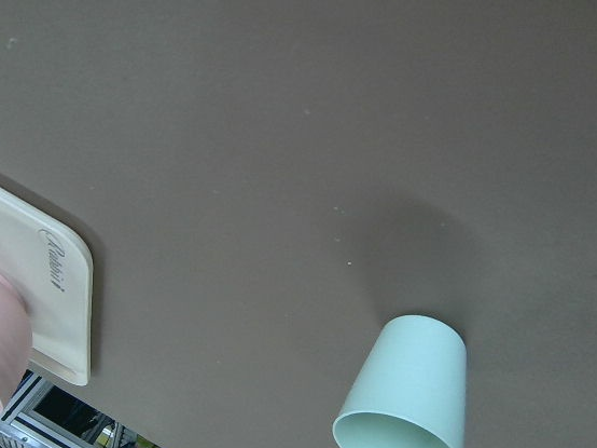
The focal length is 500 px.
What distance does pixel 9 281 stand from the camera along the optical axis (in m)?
0.528

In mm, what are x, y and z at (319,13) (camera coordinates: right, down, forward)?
(10, -95, 230)

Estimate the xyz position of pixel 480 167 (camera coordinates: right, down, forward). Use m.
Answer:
(0.089, -0.027, 0.247)

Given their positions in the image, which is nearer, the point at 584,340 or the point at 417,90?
the point at 417,90

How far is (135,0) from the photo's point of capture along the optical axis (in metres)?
0.262

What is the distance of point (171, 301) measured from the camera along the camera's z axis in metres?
0.436

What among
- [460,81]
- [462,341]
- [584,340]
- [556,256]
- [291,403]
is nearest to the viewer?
[460,81]

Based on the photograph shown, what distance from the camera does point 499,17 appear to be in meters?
0.204

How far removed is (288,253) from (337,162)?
8.7 cm

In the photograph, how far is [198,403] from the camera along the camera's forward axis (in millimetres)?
555

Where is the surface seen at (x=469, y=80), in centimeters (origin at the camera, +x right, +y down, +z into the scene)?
(7.5, -6.3, 22.3)

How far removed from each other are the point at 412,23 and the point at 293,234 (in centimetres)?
15.2

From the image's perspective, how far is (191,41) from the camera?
0.264 meters

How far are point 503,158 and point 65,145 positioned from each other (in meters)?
0.289

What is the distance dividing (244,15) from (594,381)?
0.295m

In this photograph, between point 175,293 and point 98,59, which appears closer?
point 98,59

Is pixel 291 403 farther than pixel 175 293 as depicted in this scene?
Yes

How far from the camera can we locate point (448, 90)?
0.753 ft

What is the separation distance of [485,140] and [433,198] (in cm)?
4.3

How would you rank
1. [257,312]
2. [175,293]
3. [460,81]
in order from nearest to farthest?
1. [460,81]
2. [257,312]
3. [175,293]

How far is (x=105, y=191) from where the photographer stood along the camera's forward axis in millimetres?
373

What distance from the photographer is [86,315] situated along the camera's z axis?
49.9 cm

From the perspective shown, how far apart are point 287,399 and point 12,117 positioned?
33.3cm
